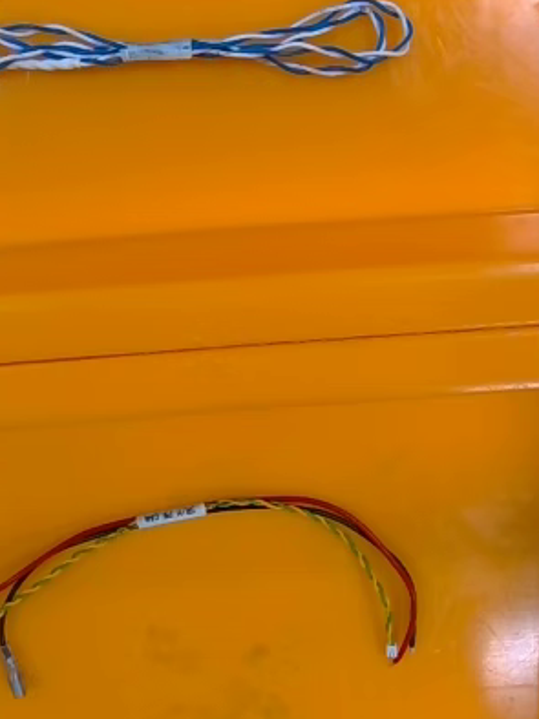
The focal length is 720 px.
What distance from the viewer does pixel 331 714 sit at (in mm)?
266

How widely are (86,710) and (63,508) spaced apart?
0.085m

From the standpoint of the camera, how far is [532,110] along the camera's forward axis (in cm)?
22.2

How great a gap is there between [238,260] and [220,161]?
46 millimetres

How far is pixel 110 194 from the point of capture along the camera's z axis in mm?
213

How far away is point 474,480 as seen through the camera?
24.8cm

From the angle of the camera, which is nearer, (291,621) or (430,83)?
(430,83)

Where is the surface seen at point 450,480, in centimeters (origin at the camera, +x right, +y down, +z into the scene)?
(6.1, 4.1, 24.7)

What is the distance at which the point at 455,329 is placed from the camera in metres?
0.167

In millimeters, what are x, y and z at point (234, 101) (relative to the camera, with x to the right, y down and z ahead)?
(-10, -72, 211)

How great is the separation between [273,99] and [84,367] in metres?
0.101

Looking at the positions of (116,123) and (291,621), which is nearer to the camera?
(116,123)

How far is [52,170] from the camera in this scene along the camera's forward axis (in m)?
0.209

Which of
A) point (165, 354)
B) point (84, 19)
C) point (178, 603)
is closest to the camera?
point (165, 354)

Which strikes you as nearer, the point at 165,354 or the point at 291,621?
the point at 165,354

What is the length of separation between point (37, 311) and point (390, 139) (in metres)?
0.118

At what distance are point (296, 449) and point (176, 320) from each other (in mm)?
93

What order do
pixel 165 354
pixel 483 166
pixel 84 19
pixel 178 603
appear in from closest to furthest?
pixel 165 354
pixel 84 19
pixel 483 166
pixel 178 603

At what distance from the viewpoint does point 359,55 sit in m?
0.212

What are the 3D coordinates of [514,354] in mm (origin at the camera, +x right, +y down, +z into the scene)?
(55, 0, 170)

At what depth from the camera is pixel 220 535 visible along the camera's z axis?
0.242 metres

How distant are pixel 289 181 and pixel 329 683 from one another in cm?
17.9

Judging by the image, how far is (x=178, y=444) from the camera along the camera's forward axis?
233 mm
